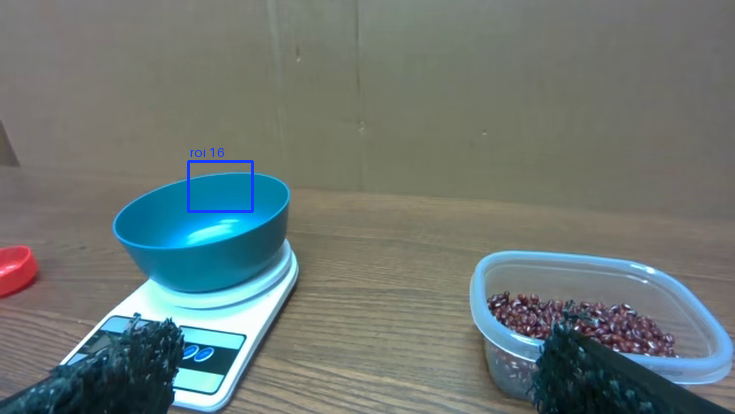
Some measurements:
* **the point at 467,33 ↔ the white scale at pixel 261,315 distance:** 17.5 inches
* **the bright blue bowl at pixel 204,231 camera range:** 17.4 inches
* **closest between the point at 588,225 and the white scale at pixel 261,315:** the white scale at pixel 261,315
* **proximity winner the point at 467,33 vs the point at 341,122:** the point at 467,33
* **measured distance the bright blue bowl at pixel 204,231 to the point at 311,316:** 6.8 inches
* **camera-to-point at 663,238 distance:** 19.1 inches
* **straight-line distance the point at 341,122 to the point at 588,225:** 15.7 inches
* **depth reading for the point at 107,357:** 2.7 inches
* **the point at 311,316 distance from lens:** 14.7 inches
